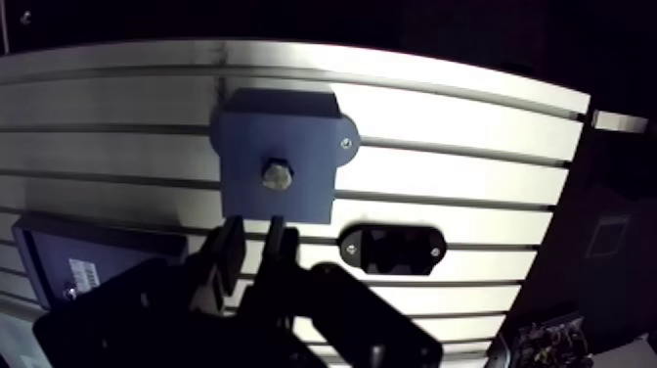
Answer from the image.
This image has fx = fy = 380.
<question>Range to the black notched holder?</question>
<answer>32.9 centimetres</answer>
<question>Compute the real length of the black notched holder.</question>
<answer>10.4 centimetres</answer>
